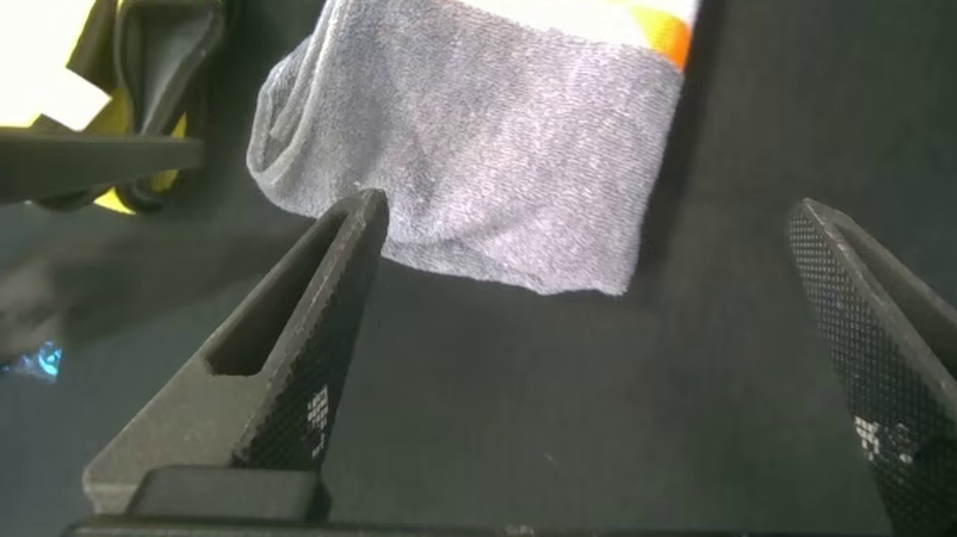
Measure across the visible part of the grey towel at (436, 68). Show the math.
Physical size ≈ 16.0 cm
Edge pixels: (305, 40), (672, 120)
Apparent size = √((672 - 305)² + (120 - 40)²) = 376 px
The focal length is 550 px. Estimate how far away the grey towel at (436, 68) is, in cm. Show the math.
Depth = focal length · physical size / apparent size = 550 · 16.0 / 376 = 23.4 cm
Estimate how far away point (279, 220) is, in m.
0.310
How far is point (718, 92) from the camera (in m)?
0.259
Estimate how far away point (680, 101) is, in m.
0.263
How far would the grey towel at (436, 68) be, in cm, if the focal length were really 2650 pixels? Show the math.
Depth = focal length · physical size / apparent size = 2650 · 16.0 / 376 = 112.8 cm
